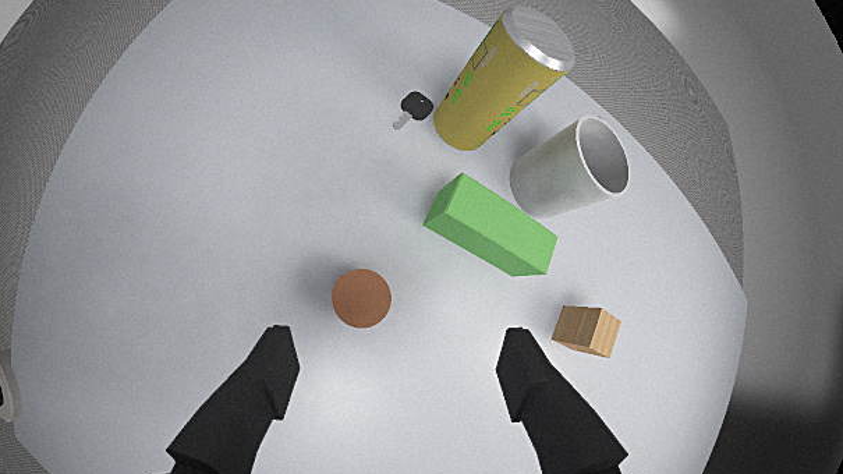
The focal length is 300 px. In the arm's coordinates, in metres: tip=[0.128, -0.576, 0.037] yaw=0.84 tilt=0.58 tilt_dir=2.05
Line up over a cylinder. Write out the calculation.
Cylinder: at (361, 299)
Where the gripper would land: (368, 323)
Error right in the image: about -0.005 m
Error up in the image: about 0.016 m
Image right, in the arm's axes = (cos(yaw), sin(yaw)) = (cos(0.84), sin(0.84)) = (0.667, 0.745)
Image up, in the arm's axes = (-sin(yaw), cos(yaw)) = (-0.745, 0.667)
Move = error right * image right + error up * image up = -0.005 * (0.667, 0.745) + 0.016 * (-0.745, 0.667) = (-0.015, 0.007) m
Goal = tip + move = (0.128, -0.576) + (-0.015, 0.007) = (0.113, -0.569) m
Length of the move = sqrt((-0.015)^2 + 0.007^2) = 0.017 m
Lined up to begin with (within 0.02 m)? 0.017 < 0.02, so yes
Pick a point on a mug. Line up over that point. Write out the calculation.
Mug: at (566, 173)
Where the gripper would land: (368, 323)
Error right in the image: about 0.136 m
Error up in the image: about 0.106 m
Image right, in the arm's axes = (cos(yaw), sin(yaw)) = (cos(0.84), sin(0.84)) = (0.667, 0.745)
Image up, in the arm's axes = (-sin(yaw), cos(yaw)) = (-0.745, 0.667)
Move = error right * image right + error up * image up = 0.136 * (0.667, 0.745) + 0.106 * (-0.745, 0.667) = (0.012, 0.172) m
Goal = tip + move = (0.128, -0.576) + (0.012, 0.172) = (0.140, -0.404) m
Length of the move = sqrt(0.012^2 + 0.172^2) = 0.172 m
Lined up to begin with (within 0.02 m)? 0.172 >= 0.02, so no
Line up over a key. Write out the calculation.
Key: at (414, 109)
Where the gripper would land: (368, 323)
Error right in the image: about 0.039 m
Error up in the image: about 0.178 m
Image right, in the arm's axes = (cos(yaw), sin(yaw)) = (cos(0.84), sin(0.84)) = (0.667, 0.745)
Image up, in the arm's axes = (-sin(yaw), cos(yaw)) = (-0.745, 0.667)
Move = error right * image right + error up * image up = 0.039 * (0.667, 0.745) + 0.178 * (-0.745, 0.667) = (-0.107, 0.148) m
Goal = tip + move = (0.128, -0.576) + (-0.107, 0.148) = (0.021, -0.428) m
Length of the move = sqrt((-0.107)^2 + 0.148^2) = 0.183 m
Lined up to begin with (within 0.02 m)? 0.183 >= 0.02, so no
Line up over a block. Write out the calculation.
Block: at (491, 227)
Where the gripper would land: (368, 323)
Error right in the image: about 0.079 m
Error up in the image: about 0.064 m
Image right, in the arm's axes = (cos(yaw), sin(yaw)) = (cos(0.84), sin(0.84)) = (0.667, 0.745)
Image up, in the arm's axes = (-sin(yaw), cos(yaw)) = (-0.745, 0.667)
Move = error right * image right + error up * image up = 0.079 * (0.667, 0.745) + 0.064 * (-0.745, 0.667) = (0.005, 0.102) m
Goal = tip + move = (0.128, -0.576) + (0.005, 0.102) = (0.133, -0.474) m
Length of the move = sqrt(0.005^2 + 0.102^2) = 0.102 m
Lined up to begin with (within 0.02 m)? 0.102 >= 0.02, so no
